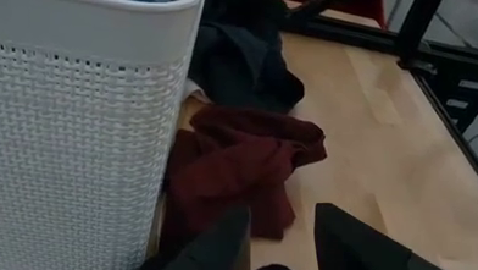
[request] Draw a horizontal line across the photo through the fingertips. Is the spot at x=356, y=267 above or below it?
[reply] The spot at x=356, y=267 appears below the fingertips in the photo.
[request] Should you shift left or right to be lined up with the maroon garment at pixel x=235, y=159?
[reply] Left, as far as I can tell.
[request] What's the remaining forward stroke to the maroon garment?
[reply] Looks like 21.2 cm.
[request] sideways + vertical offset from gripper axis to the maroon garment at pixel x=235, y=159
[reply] It's 2.1 cm to the left and 6.2 cm down in the gripper's frame.
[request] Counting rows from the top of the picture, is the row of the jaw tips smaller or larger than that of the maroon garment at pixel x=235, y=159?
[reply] The row number is larger for the jaw tips.
